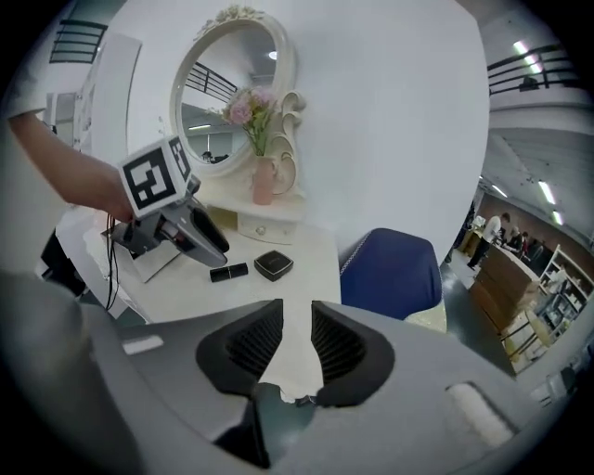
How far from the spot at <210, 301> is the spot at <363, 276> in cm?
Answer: 46.1 cm
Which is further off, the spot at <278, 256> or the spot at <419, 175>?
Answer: The spot at <419, 175>
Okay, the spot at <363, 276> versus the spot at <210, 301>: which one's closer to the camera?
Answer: The spot at <210, 301>
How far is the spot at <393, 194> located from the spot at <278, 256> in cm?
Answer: 41.7 cm
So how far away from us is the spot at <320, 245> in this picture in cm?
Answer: 40.2 cm
